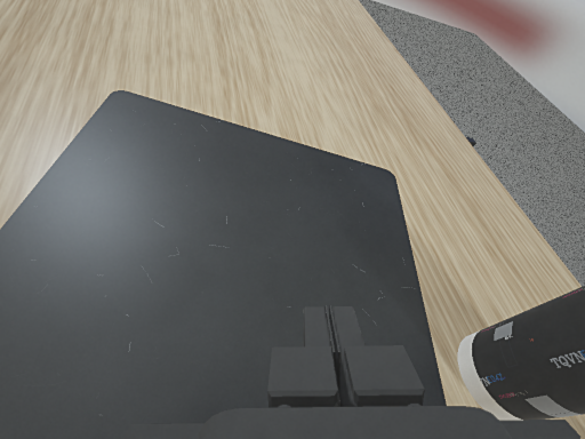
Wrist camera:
(1) Range to the spot at pixel (x=257, y=342)? [millimetres]
Solution: around 202mm
(2) Depth to the spot at pixel (x=98, y=37), please. [millimetres]
Solution: around 345mm
(3) In the actual world, the spot at pixel (x=267, y=369) is how far from the spot at pixel (x=97, y=74)? [millimetres]
Solution: around 315mm
